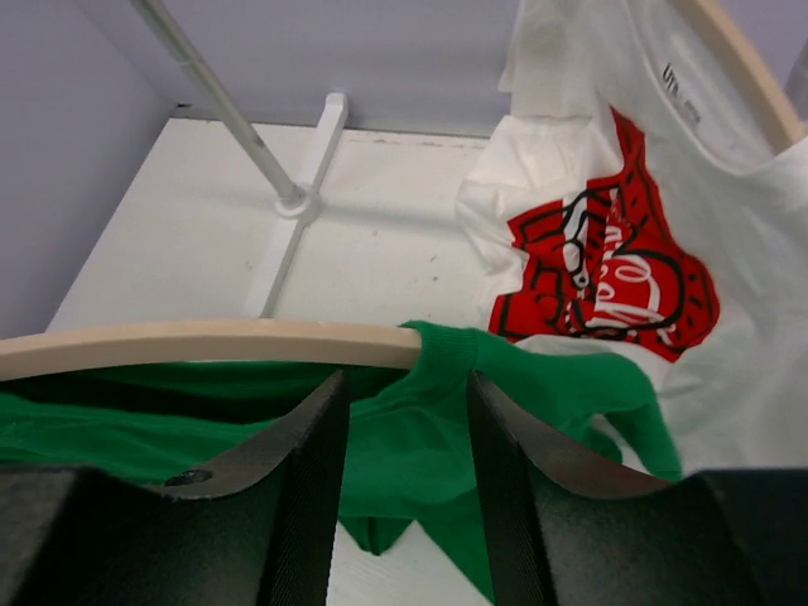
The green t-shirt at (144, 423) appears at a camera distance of 7.9 in.
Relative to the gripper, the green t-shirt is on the left.
